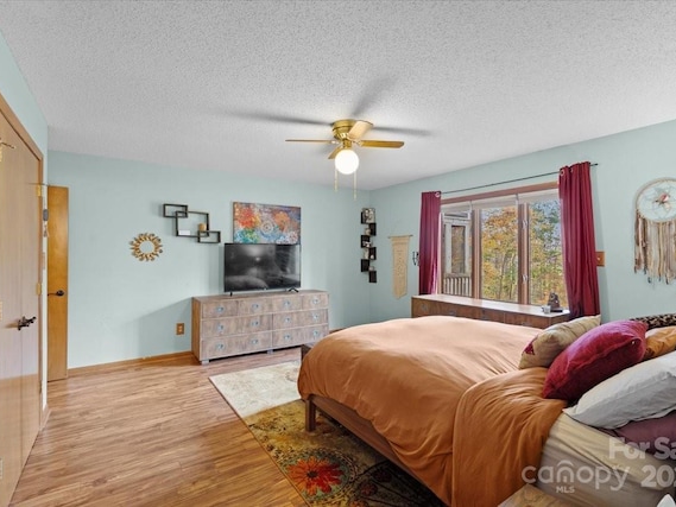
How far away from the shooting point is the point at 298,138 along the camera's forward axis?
341 cm

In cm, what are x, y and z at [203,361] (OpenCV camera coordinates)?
(-161, 130, 436)

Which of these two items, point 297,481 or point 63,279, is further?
point 63,279

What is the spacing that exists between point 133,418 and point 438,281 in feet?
12.4

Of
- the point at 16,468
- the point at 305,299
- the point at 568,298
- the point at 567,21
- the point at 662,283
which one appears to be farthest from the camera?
the point at 305,299

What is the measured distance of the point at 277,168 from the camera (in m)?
4.60

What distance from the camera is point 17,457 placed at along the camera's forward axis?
2.13 m

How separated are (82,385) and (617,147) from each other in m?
5.64

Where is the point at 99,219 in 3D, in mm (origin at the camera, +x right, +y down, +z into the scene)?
(-2721, -394, 4190)

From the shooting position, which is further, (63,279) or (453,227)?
(453,227)

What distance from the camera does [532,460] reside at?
4.24ft

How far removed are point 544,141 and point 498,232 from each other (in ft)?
4.08

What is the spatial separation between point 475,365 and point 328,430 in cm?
133

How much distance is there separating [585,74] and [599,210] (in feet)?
5.48

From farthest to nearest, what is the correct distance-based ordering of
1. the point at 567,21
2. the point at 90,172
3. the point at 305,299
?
the point at 305,299 > the point at 90,172 > the point at 567,21

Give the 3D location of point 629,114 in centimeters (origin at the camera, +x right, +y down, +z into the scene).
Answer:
(227, -108, 269)

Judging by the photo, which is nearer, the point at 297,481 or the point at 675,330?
the point at 675,330

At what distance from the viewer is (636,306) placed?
3042 mm

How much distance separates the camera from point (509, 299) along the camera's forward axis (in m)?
4.18

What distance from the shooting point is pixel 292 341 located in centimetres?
497

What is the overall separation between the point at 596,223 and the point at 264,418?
3.47 metres

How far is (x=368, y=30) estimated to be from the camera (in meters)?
1.73

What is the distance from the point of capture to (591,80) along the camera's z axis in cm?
216
